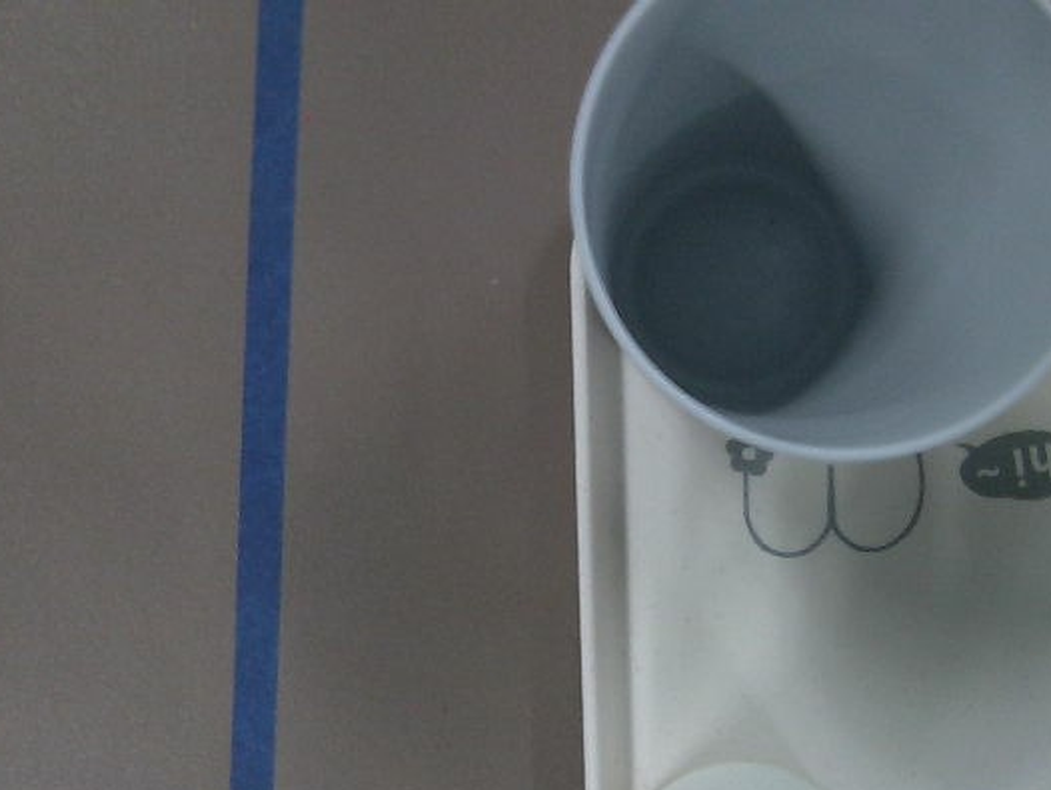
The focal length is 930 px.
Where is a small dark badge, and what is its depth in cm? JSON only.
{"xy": [1028, 465], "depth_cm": 21.6}
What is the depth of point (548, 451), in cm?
21.3
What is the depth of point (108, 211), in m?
0.21
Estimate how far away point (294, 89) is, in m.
0.21
